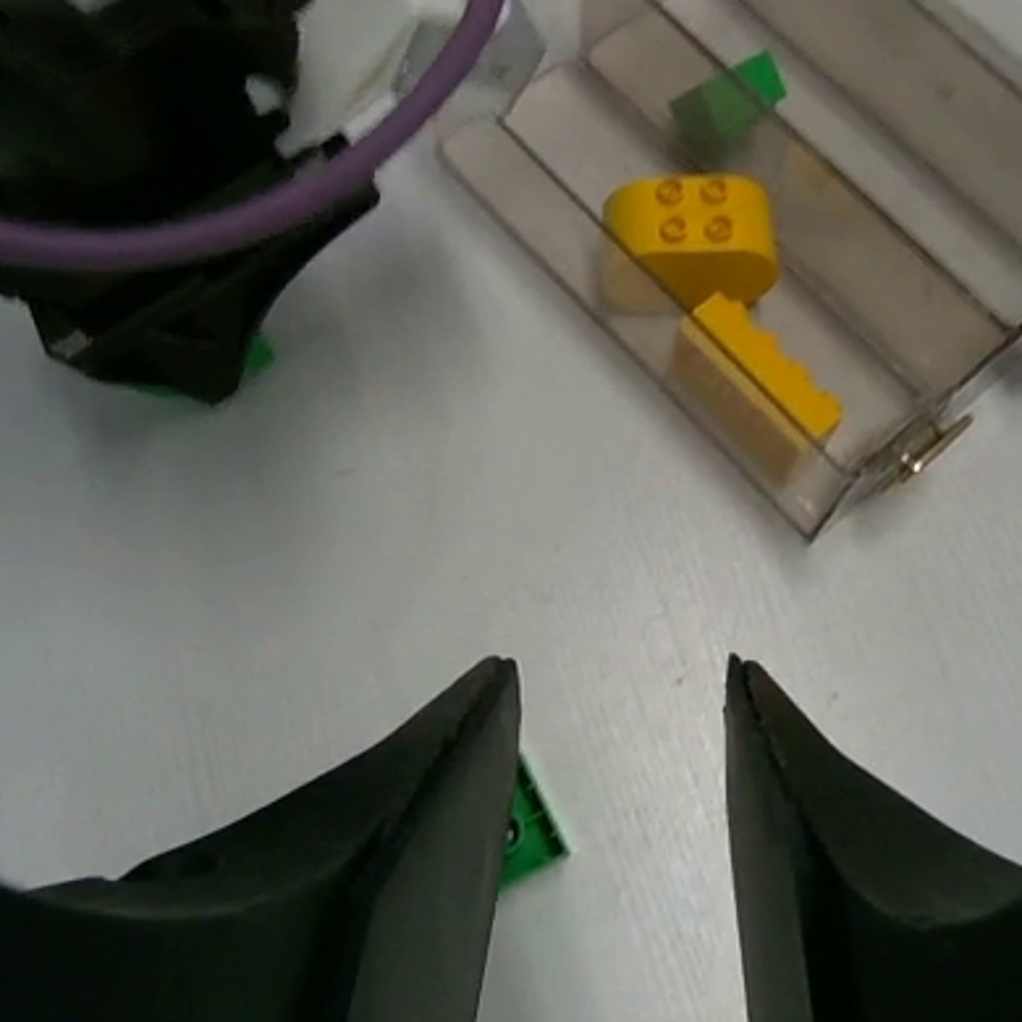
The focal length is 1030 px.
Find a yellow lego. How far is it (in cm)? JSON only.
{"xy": [695, 234], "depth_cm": 36.2}
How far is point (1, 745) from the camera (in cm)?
32.7
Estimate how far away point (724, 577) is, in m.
0.366
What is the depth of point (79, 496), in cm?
35.5
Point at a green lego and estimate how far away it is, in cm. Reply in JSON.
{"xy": [729, 103], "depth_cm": 37.2}
